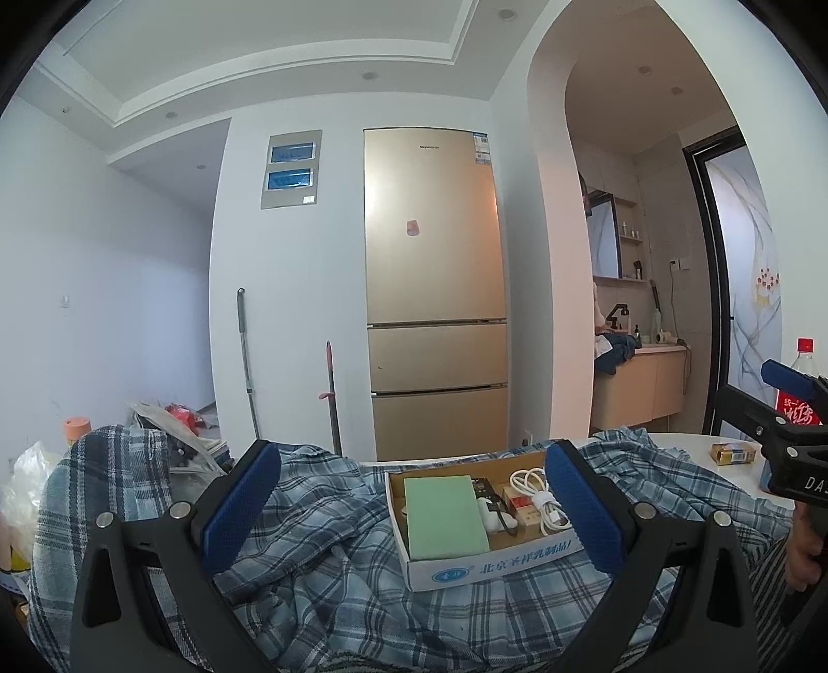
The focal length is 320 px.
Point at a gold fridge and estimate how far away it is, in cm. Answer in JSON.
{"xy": [432, 230], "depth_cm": 112.2}
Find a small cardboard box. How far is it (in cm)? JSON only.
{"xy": [513, 555], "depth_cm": 22.3}
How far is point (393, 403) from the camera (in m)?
1.150
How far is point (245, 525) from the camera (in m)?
0.075
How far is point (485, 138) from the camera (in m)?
1.114
